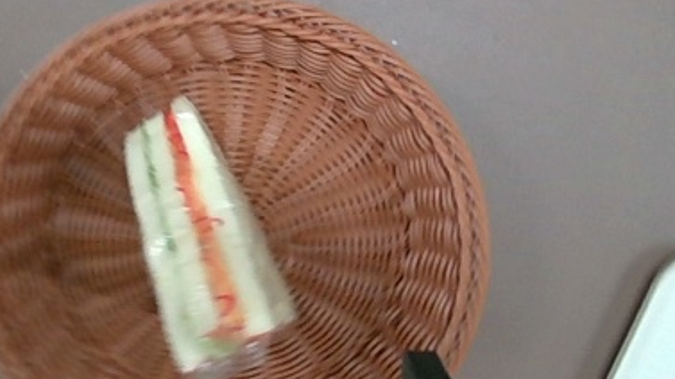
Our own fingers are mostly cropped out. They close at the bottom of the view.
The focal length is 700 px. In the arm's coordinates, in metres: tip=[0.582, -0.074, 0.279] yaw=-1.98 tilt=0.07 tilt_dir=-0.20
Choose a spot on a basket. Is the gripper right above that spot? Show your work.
Basket: pixel (350, 161)
Where the gripper would land: (233, 207)
Gap right in the image: about 0.068 m
Gap up in the image: about 0.015 m
Image right, in the arm's axes = (cos(yaw), sin(yaw)) = (cos(-1.98), sin(-1.98)) = (-0.398, -0.917)
Image up, in the arm's axes = (-sin(yaw), cos(yaw)) = (0.917, -0.398)
Move = gap right * image right + gap up * image up = 0.068 * (-0.398, -0.917) + 0.015 * (0.917, -0.398) = (-0.013, -0.068) m
Goal = tip + move = (0.582, -0.074) + (-0.013, -0.068) = (0.569, -0.142) m
Distance to move = sqrt((-0.013)^2 + (-0.068)^2) = 0.069 m
Lined up (within 0.02 m)? 0.069 >= 0.02, so no
